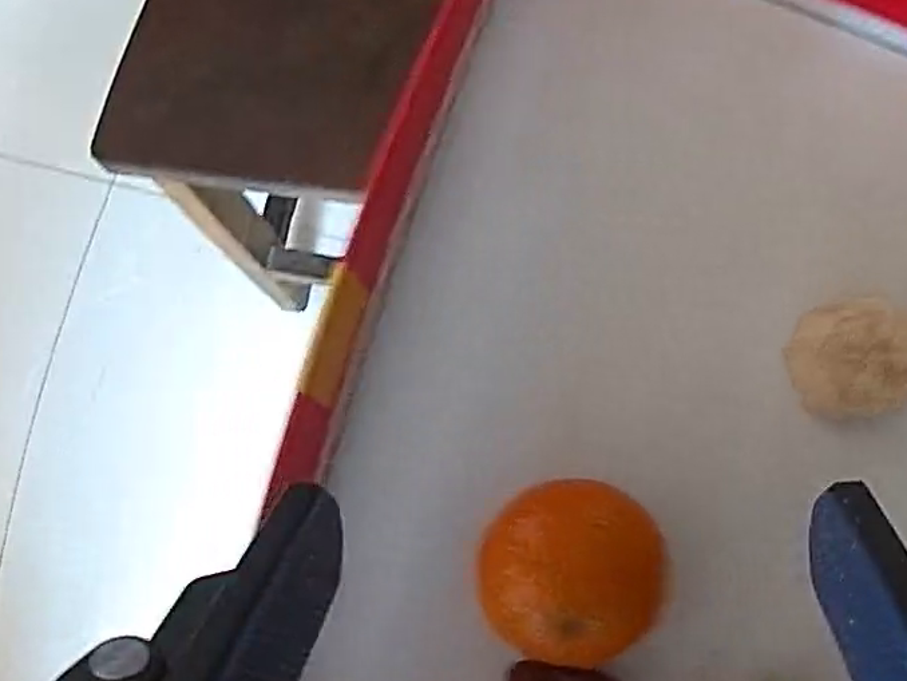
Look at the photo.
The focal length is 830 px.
If I push the red-rimmed white tray at (681, 115) from its left side, will it move away from the centre or toward the centre of the photo?
Answer: away from the centre
If this image were projected onto a see-through screen, is the red-rimmed white tray at (681, 115) on the right or left for viewers behind the screen?
Answer: left
